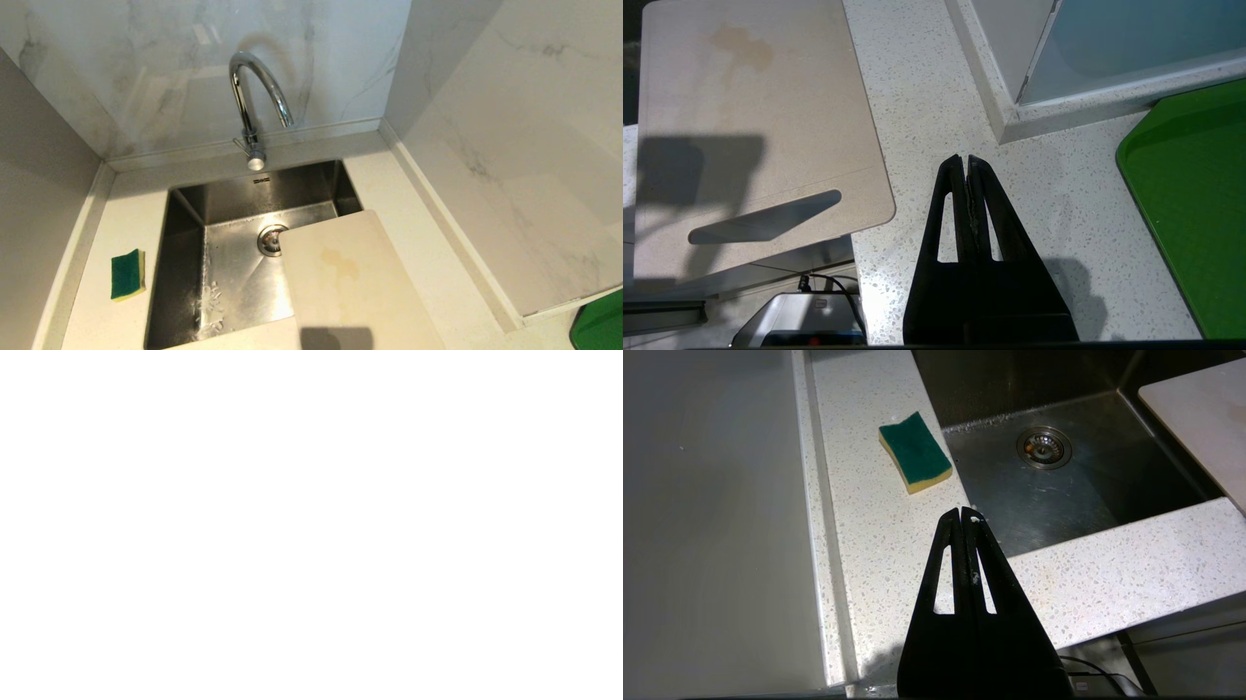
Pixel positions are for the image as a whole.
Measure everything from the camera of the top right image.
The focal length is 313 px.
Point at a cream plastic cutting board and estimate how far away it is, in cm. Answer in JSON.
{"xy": [759, 120], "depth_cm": 35.3}
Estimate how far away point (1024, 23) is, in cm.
24.0
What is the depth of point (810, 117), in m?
0.353
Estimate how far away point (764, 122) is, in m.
0.352
